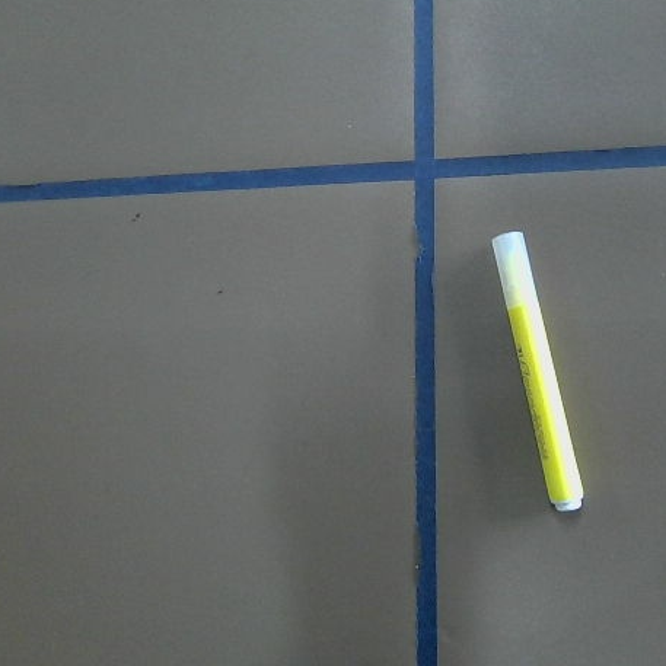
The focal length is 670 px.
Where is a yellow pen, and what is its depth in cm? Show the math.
Position in the image: (548, 417)
Edge pixels: (505, 233), (570, 511)
Span in the image = √((570 − 505)² + (511 − 233)²) = 285 px
True span ≈ 13.4 cm
Depth = focal length × true span ÷ span in the image = 670 × 13.4 ÷ 285 = 31.5 cm
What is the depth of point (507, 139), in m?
0.342
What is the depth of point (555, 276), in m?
0.332
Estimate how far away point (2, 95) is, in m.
0.389
